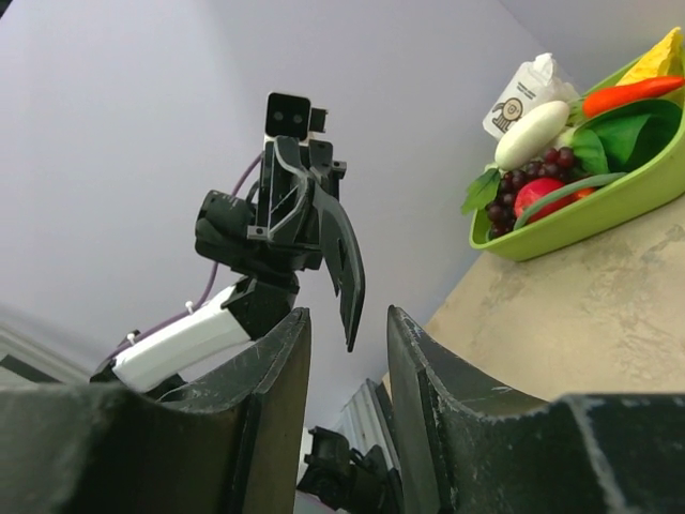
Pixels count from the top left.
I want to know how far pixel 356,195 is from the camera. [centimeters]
81.3 centimetres
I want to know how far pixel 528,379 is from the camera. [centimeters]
54.8 centimetres
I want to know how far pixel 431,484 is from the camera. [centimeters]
7.0 centimetres
